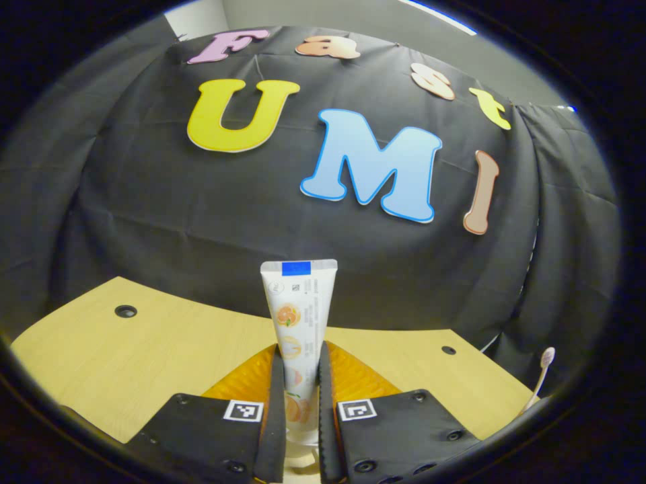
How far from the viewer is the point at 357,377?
0.270 feet

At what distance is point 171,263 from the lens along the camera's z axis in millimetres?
473

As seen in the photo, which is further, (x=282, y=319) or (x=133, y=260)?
(x=133, y=260)

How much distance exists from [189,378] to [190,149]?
0.61 metres

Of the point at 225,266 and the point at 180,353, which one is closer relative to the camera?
the point at 180,353

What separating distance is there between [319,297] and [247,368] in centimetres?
5.7

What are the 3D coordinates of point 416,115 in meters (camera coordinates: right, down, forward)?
(0.321, -0.466, 0.542)

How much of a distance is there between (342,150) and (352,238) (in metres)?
0.26

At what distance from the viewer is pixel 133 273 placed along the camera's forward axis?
45.1 centimetres

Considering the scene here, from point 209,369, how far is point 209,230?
369mm

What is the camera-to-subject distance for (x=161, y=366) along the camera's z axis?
0.698ft

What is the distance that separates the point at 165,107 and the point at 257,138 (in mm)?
395

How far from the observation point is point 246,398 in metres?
0.06

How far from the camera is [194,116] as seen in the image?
45.0 centimetres

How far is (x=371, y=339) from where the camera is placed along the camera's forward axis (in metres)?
0.53

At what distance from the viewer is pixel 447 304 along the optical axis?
23.81 inches

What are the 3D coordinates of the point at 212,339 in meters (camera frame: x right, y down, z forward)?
(-0.215, 0.221, 0.346)

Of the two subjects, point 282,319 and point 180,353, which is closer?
point 282,319

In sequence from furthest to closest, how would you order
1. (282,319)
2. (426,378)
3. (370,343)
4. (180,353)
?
(370,343) > (426,378) > (180,353) > (282,319)

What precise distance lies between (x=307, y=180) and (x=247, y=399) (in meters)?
0.51

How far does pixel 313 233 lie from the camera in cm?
52.6

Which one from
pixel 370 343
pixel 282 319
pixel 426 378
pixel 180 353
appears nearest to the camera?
pixel 282 319

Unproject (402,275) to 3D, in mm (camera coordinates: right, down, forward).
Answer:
(228, 105, 577)
